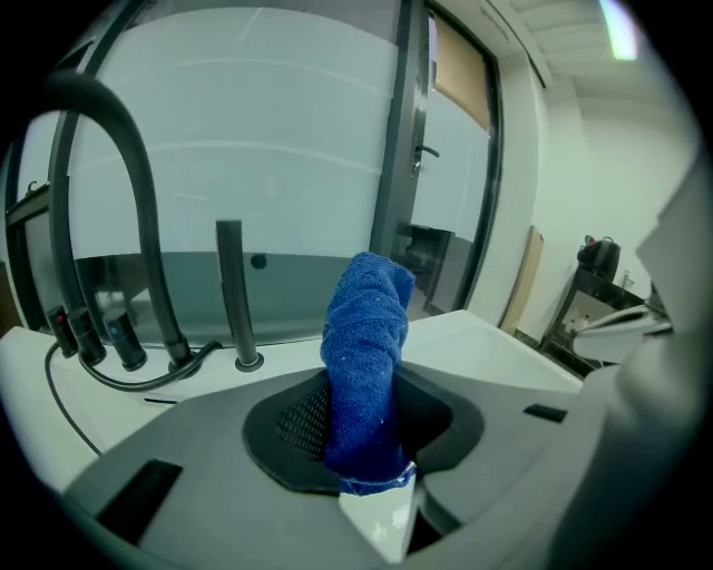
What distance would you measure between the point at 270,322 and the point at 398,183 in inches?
32.61

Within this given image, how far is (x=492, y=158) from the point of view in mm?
832

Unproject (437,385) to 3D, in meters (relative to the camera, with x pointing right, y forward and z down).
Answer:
(0.038, 0.068, 0.048)

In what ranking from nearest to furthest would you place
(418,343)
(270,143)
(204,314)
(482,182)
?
(418,343) < (270,143) < (204,314) < (482,182)

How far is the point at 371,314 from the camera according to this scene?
0.301 feet

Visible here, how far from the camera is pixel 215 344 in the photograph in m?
0.210

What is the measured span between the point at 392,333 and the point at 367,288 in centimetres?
3.0

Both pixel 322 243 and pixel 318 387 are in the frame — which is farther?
pixel 322 243

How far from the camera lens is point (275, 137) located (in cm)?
44.0

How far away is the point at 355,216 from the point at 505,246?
1.079m

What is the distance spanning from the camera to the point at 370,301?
9.5 centimetres

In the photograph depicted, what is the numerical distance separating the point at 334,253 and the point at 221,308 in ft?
1.794

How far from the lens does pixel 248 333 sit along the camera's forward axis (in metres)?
0.185

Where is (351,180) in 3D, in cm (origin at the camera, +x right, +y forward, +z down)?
(-2.5, 61.1, -41.6)

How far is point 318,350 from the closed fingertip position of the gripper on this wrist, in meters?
0.168

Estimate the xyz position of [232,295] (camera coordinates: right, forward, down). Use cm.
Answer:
(-14.1, 16.3, 1.2)

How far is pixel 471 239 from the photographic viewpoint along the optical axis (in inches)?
40.44

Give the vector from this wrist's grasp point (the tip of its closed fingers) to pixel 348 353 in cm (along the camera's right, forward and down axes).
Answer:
(-1.3, -2.8, -1.8)

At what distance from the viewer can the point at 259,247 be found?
570 mm

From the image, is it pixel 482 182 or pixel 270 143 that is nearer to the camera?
pixel 270 143

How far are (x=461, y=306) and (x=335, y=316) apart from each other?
1430mm

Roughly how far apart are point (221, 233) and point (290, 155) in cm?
54.9

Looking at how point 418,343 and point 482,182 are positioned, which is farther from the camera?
point 482,182

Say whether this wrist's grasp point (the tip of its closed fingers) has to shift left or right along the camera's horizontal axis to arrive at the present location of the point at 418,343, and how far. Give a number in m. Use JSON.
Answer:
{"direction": "right", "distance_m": 0.108}

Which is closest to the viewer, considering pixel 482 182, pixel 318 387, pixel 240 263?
pixel 318 387

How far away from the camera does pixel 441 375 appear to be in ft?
0.251

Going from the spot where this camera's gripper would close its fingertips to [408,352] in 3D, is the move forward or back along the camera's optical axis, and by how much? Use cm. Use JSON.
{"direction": "forward", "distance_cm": 18.3}
